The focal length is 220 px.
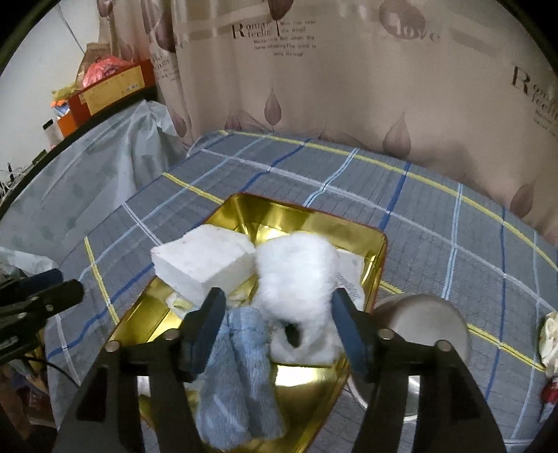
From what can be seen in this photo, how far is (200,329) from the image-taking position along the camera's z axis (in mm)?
78

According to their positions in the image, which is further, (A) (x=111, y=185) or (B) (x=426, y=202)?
(A) (x=111, y=185)

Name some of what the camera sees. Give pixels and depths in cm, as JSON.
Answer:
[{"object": "curtain", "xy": [349, 87], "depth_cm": 29.0}, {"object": "fluffy white cloth", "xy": [296, 279], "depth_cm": 11.9}, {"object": "foam block", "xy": [206, 261], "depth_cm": 14.1}, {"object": "gold tray", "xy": [378, 268], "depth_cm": 15.8}]

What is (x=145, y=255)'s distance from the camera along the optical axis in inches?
9.91

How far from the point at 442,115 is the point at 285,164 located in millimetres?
289

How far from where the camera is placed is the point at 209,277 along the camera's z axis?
0.428 feet

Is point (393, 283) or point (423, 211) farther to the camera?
point (423, 211)

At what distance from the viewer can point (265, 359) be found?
0.412 feet

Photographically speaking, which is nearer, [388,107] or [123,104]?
[388,107]

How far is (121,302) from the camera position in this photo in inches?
7.93

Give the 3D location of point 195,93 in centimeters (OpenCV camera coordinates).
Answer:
(-20.6, -35.5, 41.8)

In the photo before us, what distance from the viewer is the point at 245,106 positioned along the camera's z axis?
47.4cm

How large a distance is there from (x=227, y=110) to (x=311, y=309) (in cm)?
55.4

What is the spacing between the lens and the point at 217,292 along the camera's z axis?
0.105 meters

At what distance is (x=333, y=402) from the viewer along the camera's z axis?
9.5 cm

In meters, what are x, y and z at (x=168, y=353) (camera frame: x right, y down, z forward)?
(-0.040, 0.043, 0.063)

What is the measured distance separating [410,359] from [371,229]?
14.1cm

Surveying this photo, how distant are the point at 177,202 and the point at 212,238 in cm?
19.9
